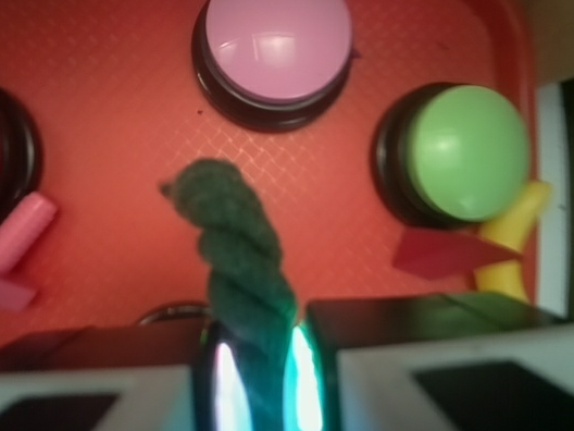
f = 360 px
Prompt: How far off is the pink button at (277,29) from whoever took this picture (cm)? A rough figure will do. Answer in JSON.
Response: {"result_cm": 17}

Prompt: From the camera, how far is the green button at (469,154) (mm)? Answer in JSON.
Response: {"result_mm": 183}

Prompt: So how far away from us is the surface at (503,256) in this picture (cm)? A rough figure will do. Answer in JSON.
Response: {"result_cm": 17}

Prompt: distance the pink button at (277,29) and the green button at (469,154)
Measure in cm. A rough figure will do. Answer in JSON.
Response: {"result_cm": 11}

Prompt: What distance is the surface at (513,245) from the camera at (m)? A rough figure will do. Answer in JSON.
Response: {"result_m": 0.20}

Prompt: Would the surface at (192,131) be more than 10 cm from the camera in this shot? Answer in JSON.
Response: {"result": true}

